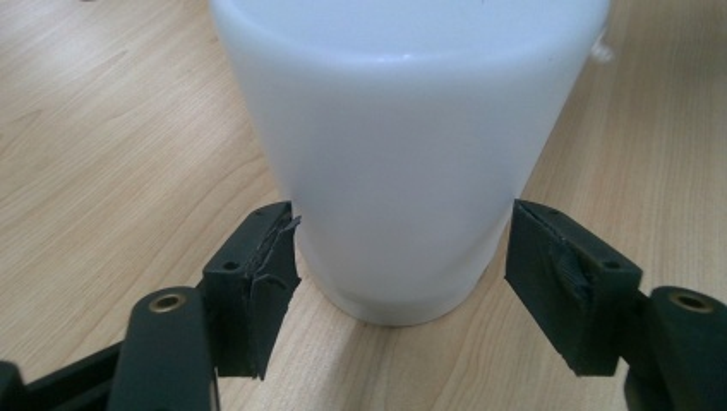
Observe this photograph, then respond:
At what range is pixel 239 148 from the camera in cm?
21.4

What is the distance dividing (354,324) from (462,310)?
1.80 inches

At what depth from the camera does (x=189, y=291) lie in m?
0.07

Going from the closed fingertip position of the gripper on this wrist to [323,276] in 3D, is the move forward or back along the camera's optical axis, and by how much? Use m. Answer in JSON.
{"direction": "forward", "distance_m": 0.026}

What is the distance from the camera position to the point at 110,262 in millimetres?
175

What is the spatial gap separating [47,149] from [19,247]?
0.07m

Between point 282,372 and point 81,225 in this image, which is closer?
point 282,372

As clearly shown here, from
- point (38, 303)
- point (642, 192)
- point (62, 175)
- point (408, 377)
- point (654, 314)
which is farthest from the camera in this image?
point (62, 175)

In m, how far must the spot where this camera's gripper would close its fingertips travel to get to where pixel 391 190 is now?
0.03

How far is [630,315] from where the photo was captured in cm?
6.9

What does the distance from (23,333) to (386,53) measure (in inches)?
7.66

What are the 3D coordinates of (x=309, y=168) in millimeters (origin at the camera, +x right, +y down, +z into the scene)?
(-13, -9, 93)

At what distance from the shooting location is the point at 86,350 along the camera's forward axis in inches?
6.02

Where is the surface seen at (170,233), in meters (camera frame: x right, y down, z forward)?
(-0.095, 0.014, 0.183)

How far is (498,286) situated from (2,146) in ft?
0.95

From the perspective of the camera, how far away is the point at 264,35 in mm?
58

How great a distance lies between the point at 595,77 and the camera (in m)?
0.24

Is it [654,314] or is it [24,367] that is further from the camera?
[24,367]

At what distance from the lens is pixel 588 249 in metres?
0.07

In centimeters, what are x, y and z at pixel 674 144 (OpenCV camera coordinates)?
(17.1, -3.4, 20.3)

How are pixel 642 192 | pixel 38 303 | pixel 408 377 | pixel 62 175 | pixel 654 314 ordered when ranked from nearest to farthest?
pixel 654 314 < pixel 408 377 < pixel 38 303 < pixel 642 192 < pixel 62 175

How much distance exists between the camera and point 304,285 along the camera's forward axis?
0.543 ft

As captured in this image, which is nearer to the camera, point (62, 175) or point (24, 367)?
point (24, 367)

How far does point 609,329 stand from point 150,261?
0.18 m

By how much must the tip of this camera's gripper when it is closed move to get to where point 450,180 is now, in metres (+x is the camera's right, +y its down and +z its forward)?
(0.011, -0.013, -0.025)

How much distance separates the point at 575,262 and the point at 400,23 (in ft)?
0.19

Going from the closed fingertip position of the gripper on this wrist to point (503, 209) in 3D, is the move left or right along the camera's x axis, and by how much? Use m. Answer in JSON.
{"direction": "right", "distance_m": 0.025}
